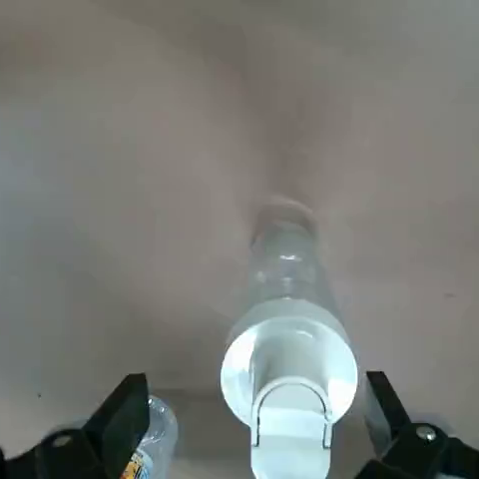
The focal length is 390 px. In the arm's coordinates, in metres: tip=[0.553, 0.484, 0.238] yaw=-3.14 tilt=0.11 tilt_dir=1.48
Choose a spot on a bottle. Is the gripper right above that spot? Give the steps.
Bottle: at (151, 459)
Spot straight below the gripper: (260, 376)
Gap right in the picture ≈ -0.127 m
Gap up in the picture ≈ -0.213 m
Picture right, in the arm's axes = (cos(yaw), sin(yaw)) = (cos(-3.14), sin(-3.14)) = (-1.000, -0.002)
Picture up, in the arm's axes = (-sin(yaw), cos(yaw)) = (0.002, -1.000)
Move = gap right * picture right + gap up * picture up = -0.127 * (-1.000, -0.002) + (-0.213) * (0.002, -1.000) = (0.127, 0.213) m
New position = tip + move = (0.553, 0.484) + (0.127, 0.213) = (0.680, 0.697) m
Distance to move = sqrt(0.127^2 + 0.213^2) = 0.248 m
Lined up (within 0.02 m)? 0.248 >= 0.02, so no
